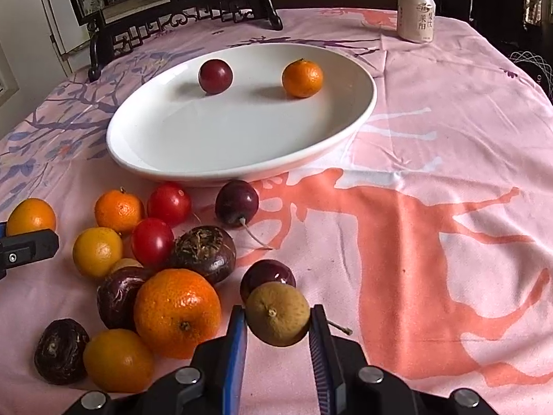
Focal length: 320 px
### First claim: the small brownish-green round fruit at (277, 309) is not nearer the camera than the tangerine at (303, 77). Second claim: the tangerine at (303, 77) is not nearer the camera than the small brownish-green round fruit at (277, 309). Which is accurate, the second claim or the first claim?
the second claim

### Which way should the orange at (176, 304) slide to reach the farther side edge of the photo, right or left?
right

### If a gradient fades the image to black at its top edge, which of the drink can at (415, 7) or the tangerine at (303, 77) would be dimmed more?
the drink can

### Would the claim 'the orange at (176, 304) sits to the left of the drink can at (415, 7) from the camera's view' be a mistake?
no

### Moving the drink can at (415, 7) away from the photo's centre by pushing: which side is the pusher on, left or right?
left

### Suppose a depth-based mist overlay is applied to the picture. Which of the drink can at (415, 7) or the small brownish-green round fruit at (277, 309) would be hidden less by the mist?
the small brownish-green round fruit

